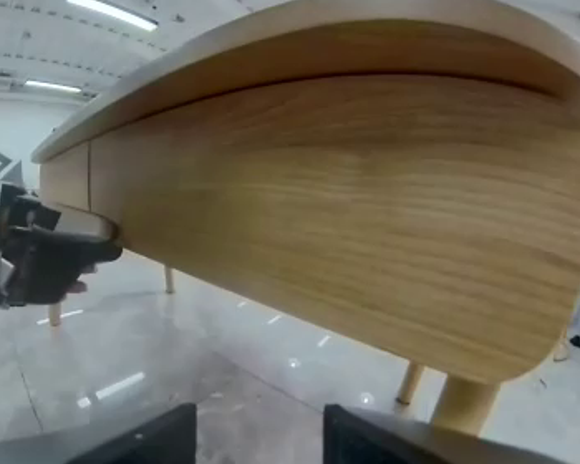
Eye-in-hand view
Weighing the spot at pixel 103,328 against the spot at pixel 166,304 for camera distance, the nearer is the spot at pixel 103,328.
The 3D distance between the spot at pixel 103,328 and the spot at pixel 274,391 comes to 50 cm.
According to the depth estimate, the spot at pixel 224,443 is 30 cm from the camera.
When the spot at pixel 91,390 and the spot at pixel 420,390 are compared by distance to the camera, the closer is the spot at pixel 91,390.
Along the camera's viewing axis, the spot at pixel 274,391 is 44 cm out.
